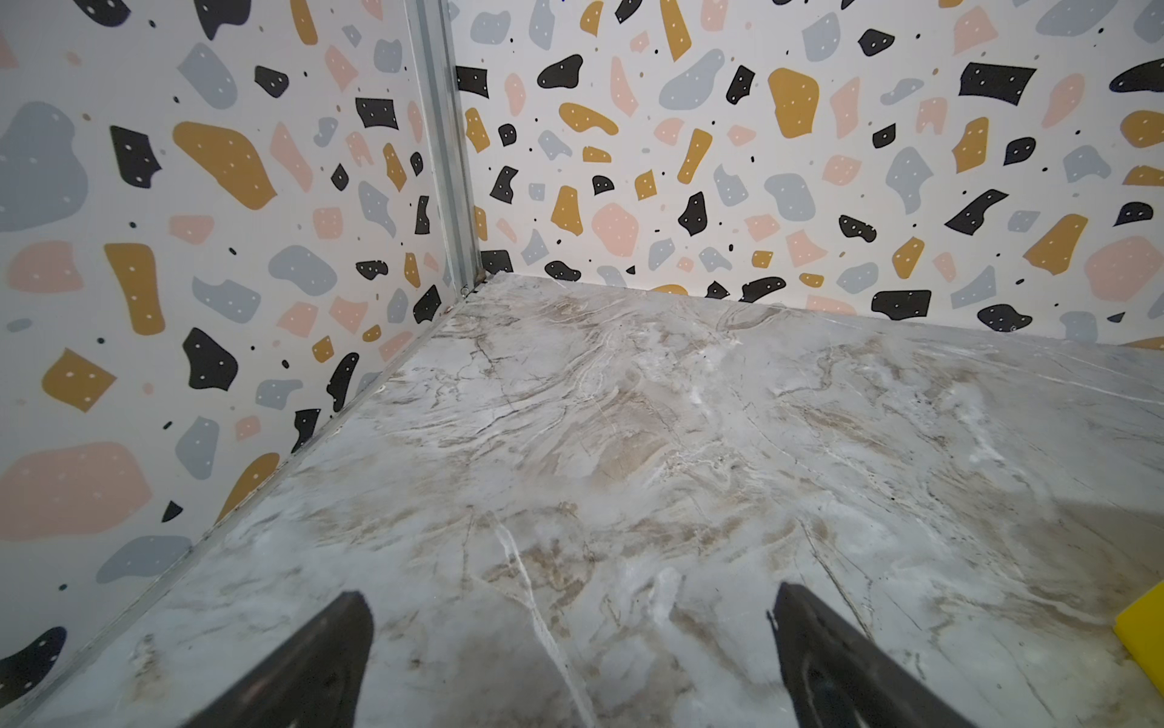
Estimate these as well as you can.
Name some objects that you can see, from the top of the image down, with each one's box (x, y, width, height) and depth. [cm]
- yellow object: [560, 103, 58, 33]; 43.8 cm
- yellow object: [465, 108, 25, 45]; 47.0 cm
- yellow object: [677, 129, 35, 55]; 42.5 cm

